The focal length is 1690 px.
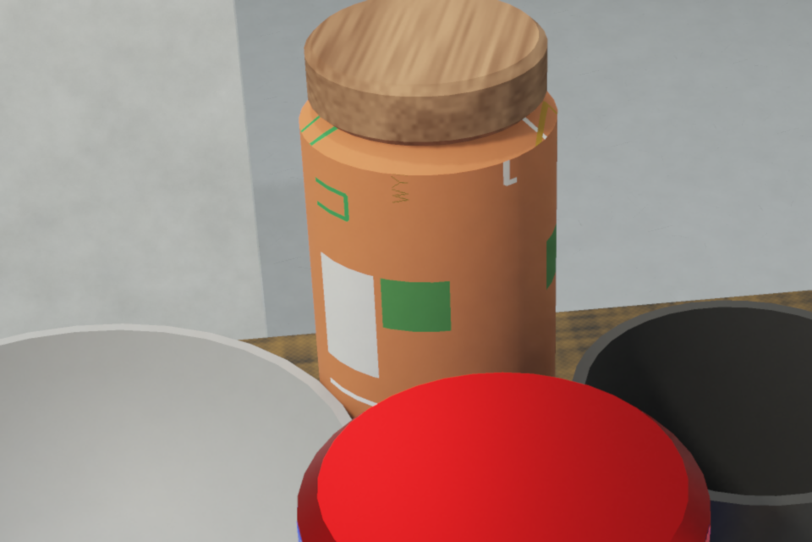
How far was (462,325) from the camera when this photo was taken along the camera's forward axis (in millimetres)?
396

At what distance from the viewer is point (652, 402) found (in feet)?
1.356

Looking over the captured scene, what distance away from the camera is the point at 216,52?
5.102 feet

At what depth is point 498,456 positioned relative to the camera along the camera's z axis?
308mm

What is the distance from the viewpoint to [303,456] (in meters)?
0.432

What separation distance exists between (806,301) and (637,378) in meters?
0.164

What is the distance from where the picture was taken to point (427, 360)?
0.401 metres

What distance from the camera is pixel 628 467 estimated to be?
30.4cm

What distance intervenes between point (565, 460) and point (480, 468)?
15mm

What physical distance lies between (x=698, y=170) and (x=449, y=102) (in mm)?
2224

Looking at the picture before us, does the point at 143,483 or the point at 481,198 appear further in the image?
the point at 143,483

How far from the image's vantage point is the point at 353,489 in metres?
0.302

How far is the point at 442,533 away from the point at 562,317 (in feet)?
0.869

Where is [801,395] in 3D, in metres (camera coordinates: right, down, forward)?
(0.095, 0.030, 0.409)

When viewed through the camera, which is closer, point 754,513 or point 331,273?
point 754,513

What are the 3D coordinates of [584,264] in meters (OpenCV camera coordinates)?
(0.246, -0.009, 2.331)

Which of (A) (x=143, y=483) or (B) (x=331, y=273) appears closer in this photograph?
(B) (x=331, y=273)

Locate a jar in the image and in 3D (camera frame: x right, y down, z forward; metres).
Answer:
[429, 195], at (0.005, -0.017, 0.377)
